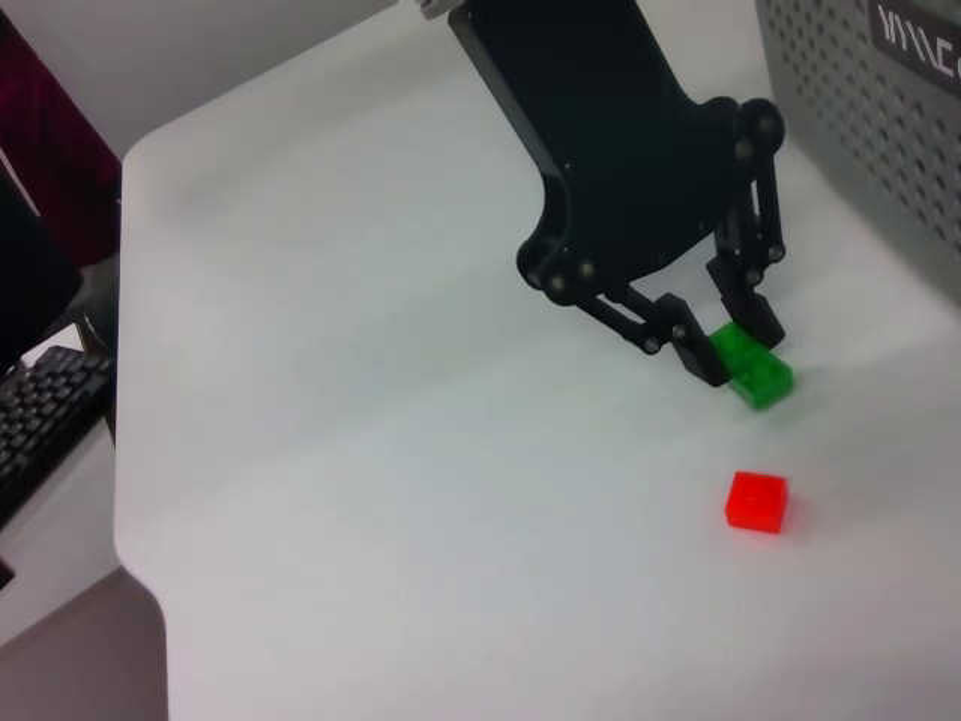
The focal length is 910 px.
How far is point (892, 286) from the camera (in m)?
0.33
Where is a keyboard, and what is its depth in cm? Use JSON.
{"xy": [51, 404], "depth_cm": 79.8}
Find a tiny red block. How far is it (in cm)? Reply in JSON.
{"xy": [759, 496], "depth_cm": 28.5}
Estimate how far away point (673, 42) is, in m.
0.49
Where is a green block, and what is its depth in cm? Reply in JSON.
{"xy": [762, 379], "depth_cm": 31.0}
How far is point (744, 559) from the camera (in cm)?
28.2
